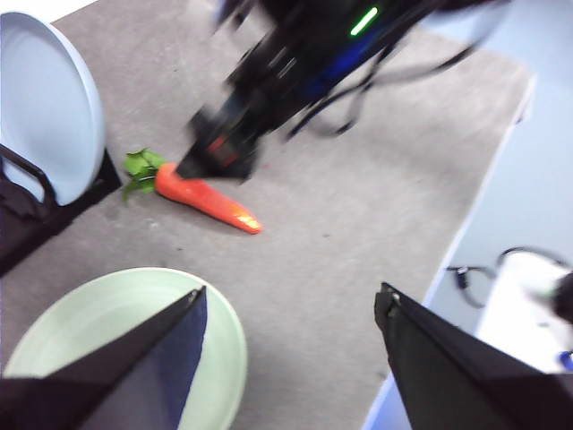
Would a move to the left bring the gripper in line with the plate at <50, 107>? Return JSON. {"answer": true}
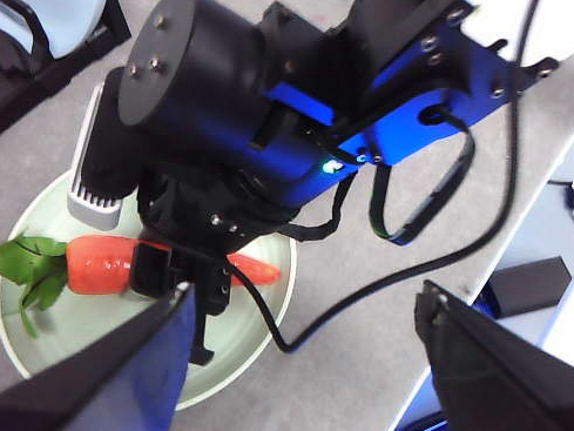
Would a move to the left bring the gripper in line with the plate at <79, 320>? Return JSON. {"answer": true}
